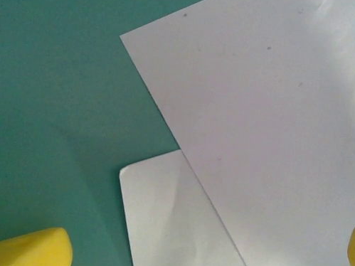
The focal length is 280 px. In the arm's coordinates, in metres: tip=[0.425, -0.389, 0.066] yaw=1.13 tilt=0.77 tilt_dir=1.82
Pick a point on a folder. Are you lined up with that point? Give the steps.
Folder: at (55, 94)
Spot straight below the gripper: (155, 216)
Error right in the picture ≈ -0.040 m
Error up in the picture ≈ 0.052 m
Picture right, in the arm's axes = (cos(yaw), sin(yaw)) = (cos(1.13), sin(1.13)) = (0.427, 0.904)
Picture up, in the arm's axes = (-sin(yaw), cos(yaw)) = (-0.904, 0.427)
Move = error right × picture right + error up × picture up = -0.040 × (0.427, 0.904) + 0.052 × (-0.904, 0.427) = (-0.064, -0.014) m
New position = tip + move = (0.425, -0.389) + (-0.064, -0.014) = (0.361, -0.403) m
Length of the move = √((-0.064)² + (-0.014)²) = 0.066 m
Lined up (within 0.02 m)? 0.066 ≥ 0.02, so no
